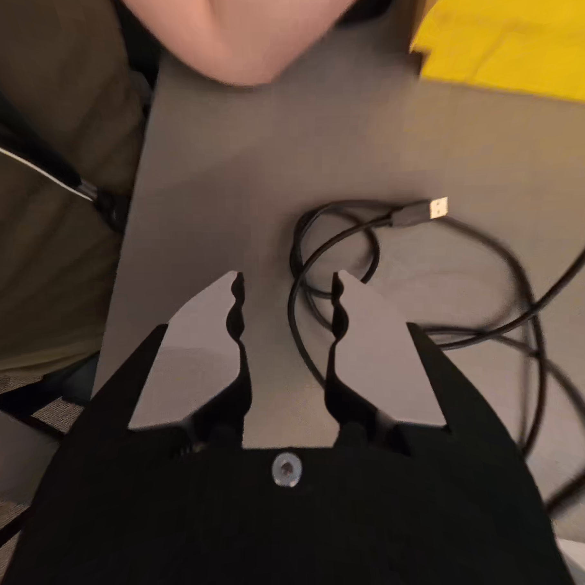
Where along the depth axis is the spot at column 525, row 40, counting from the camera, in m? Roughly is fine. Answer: The spot at column 525, row 40 has a depth from the camera of 0.17 m.
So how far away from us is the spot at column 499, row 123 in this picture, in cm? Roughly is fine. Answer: From the lens, the spot at column 499, row 123 is about 21 cm away.
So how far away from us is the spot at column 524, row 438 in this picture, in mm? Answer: The estimated depth of the spot at column 524, row 438 from the camera is 194 mm.
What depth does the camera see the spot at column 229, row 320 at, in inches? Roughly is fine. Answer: The distance between the lens and the spot at column 229, row 320 is 4 in.
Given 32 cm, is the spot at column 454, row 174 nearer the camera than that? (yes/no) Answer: yes
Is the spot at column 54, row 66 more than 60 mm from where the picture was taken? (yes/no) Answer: yes
